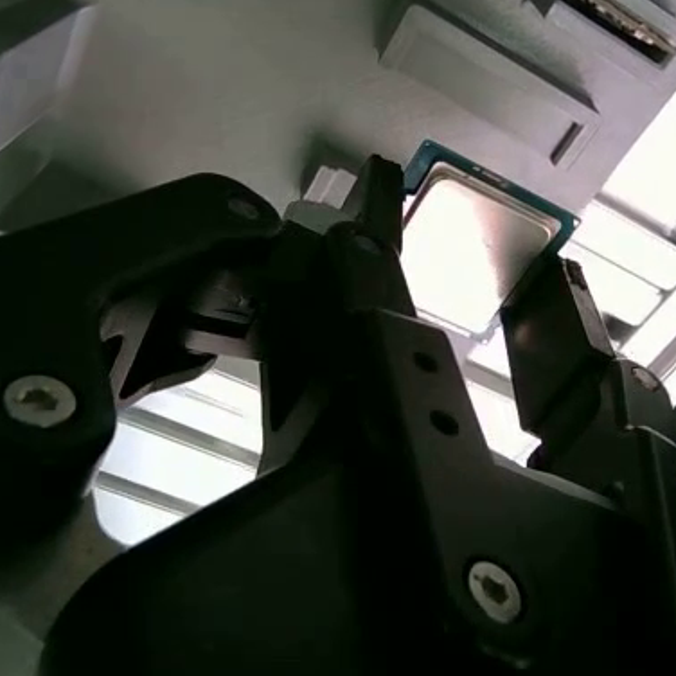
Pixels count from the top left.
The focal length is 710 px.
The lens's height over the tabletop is 0.188 m.
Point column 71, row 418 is 0.140 m above the tabletop.
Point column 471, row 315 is 0.065 m above the tabletop.
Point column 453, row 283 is 0.064 m above the tabletop.
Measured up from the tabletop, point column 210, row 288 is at 0.101 m.
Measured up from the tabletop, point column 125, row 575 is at 0.154 m.
